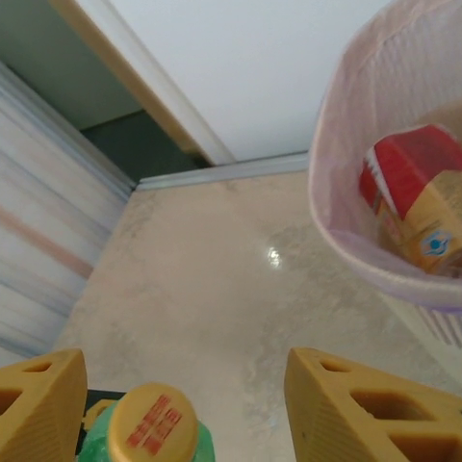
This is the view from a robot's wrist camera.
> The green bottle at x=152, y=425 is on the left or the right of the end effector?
It's left for the green bottle at x=152, y=425.
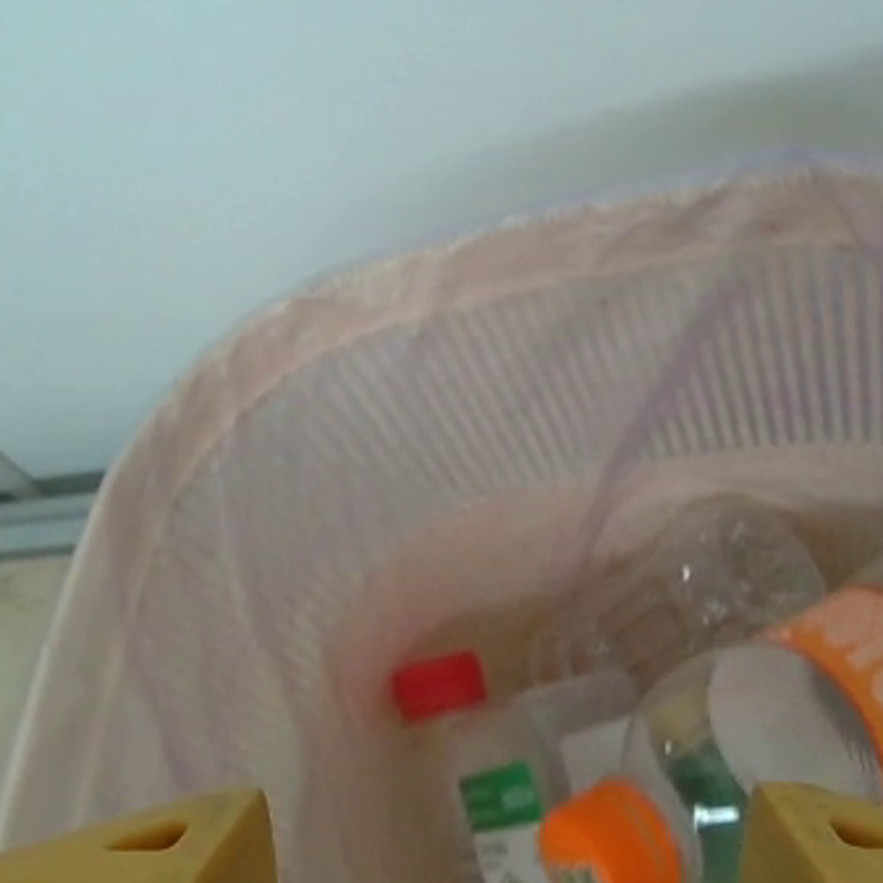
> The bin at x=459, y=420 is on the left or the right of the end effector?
It's left for the bin at x=459, y=420.
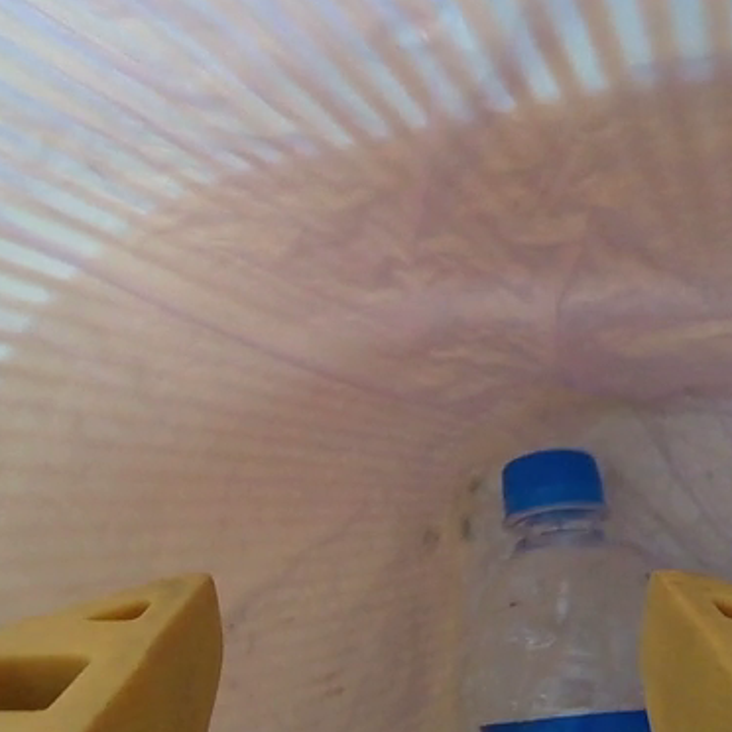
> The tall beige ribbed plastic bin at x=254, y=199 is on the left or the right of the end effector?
It's left for the tall beige ribbed plastic bin at x=254, y=199.
